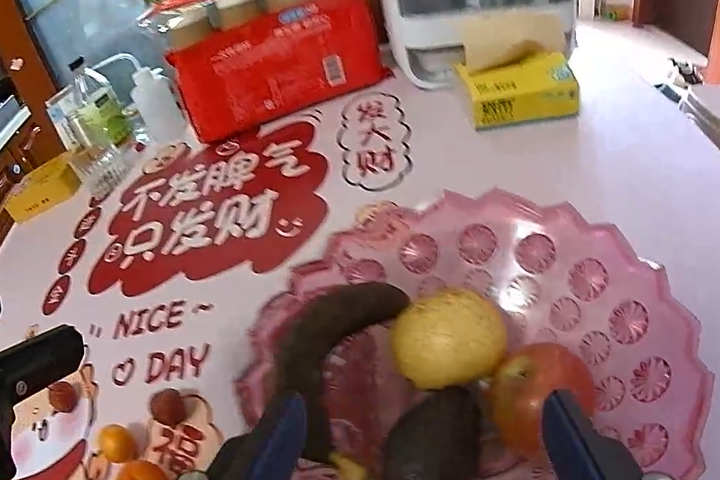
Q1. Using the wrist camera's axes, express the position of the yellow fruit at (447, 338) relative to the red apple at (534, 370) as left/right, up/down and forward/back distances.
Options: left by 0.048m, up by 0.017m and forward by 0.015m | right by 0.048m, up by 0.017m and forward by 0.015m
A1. left by 0.048m, up by 0.017m and forward by 0.015m

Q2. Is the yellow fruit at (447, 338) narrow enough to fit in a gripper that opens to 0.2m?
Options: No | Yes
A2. Yes

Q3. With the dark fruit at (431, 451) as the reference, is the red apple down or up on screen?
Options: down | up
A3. up

